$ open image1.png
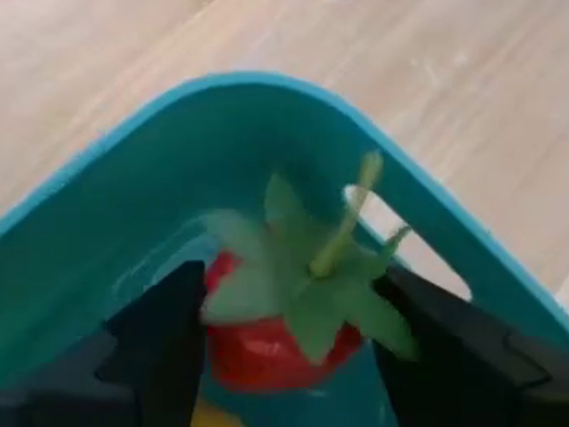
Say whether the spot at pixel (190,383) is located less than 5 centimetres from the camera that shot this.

no

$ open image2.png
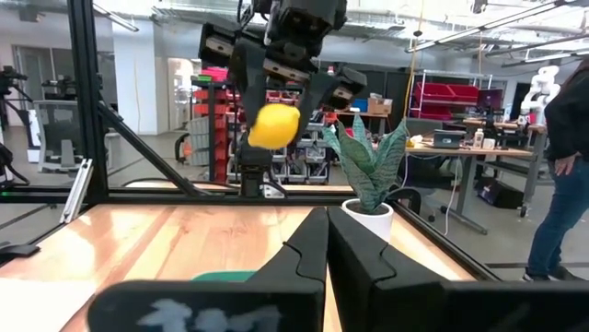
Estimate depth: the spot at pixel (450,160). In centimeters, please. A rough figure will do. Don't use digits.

three hundred seventeen centimetres

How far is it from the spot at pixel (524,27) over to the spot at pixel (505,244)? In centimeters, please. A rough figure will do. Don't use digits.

three hundred ninety-seven centimetres

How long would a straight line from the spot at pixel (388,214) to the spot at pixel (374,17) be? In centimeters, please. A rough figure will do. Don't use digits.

four hundred ninety-three centimetres

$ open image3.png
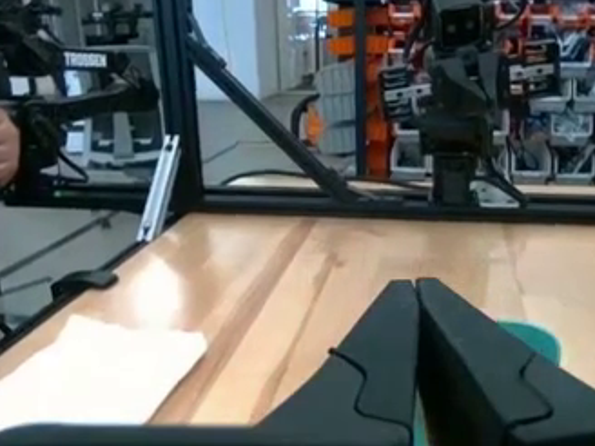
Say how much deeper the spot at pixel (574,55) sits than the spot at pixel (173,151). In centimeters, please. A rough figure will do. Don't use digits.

one hundred twenty-seven centimetres

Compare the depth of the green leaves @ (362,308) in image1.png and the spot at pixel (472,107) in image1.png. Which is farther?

the spot at pixel (472,107) in image1.png

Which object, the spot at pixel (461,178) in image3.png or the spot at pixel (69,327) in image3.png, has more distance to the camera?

the spot at pixel (461,178) in image3.png

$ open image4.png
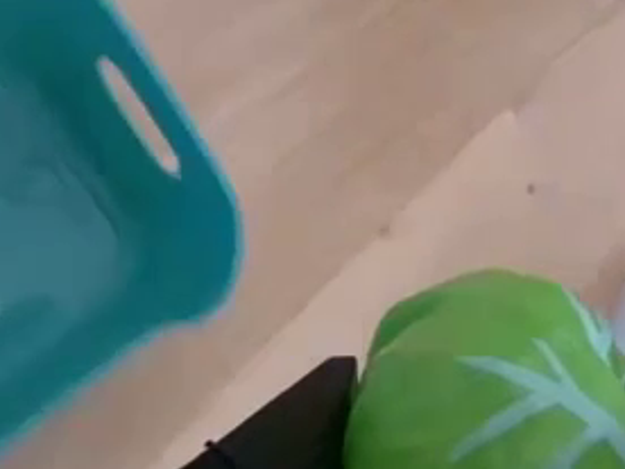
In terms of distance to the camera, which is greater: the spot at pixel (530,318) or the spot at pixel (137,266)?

the spot at pixel (137,266)

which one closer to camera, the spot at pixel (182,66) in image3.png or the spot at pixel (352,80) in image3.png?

the spot at pixel (182,66) in image3.png

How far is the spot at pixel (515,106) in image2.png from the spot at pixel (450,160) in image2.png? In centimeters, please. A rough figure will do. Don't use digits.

two hundred seventy-three centimetres

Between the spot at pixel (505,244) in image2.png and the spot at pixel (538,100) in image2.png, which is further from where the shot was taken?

the spot at pixel (538,100) in image2.png

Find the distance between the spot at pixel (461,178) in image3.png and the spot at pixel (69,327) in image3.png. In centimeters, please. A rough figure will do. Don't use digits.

forty-eight centimetres

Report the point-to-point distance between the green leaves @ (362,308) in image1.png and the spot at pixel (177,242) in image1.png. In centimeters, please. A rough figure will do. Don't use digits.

six centimetres

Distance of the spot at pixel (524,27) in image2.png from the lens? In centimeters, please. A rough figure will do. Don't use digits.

four hundred fifty-nine centimetres

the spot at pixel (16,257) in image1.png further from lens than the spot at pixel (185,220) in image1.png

no

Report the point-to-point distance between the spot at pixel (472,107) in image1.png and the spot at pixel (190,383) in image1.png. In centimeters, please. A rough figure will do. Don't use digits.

thirteen centimetres

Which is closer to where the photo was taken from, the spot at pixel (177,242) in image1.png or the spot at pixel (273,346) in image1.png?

the spot at pixel (273,346) in image1.png

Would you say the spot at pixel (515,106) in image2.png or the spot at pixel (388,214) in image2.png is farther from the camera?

the spot at pixel (515,106) in image2.png

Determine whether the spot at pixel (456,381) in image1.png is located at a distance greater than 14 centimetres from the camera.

no

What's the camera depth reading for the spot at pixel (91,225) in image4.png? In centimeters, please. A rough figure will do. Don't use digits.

twenty-four centimetres

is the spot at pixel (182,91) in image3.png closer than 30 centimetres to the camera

no

